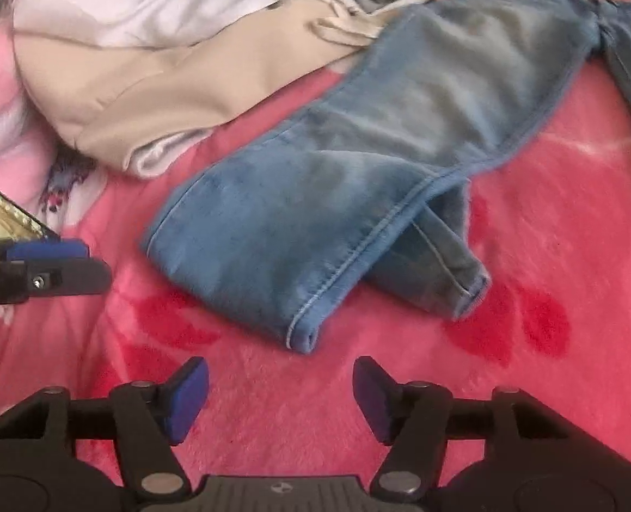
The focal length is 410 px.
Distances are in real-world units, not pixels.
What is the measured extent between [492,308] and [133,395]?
0.593 ft

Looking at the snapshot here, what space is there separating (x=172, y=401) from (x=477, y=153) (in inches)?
9.99

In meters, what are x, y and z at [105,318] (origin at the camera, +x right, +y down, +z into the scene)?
(-0.150, 0.044, 0.260)

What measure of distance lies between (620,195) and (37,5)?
529 millimetres

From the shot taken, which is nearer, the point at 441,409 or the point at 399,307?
the point at 441,409

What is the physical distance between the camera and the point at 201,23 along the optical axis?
32.9 centimetres

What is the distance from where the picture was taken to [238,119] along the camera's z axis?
36.2 centimetres

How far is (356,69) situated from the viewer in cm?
35.1

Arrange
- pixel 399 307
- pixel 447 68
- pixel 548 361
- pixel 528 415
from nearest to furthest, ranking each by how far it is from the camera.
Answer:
pixel 528 415 < pixel 548 361 < pixel 399 307 < pixel 447 68

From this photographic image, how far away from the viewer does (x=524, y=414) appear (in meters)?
0.08

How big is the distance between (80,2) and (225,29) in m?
0.16

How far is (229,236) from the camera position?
25.2 centimetres

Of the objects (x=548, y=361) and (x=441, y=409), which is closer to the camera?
(x=441, y=409)

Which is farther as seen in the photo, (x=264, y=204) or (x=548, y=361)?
(x=264, y=204)

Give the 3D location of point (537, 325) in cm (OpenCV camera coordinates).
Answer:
(11.8, 3.5, 18.9)

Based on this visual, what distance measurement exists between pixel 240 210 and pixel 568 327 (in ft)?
0.69

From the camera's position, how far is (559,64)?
0.905 feet

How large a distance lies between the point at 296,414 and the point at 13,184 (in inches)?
16.34

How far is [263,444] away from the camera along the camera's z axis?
19.2 centimetres

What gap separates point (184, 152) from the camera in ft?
1.17

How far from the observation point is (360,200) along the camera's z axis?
0.23m

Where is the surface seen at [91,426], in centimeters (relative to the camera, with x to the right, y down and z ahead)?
(-5.0, 3.9, 7.6)

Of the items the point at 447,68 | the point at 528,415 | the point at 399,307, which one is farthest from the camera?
the point at 447,68
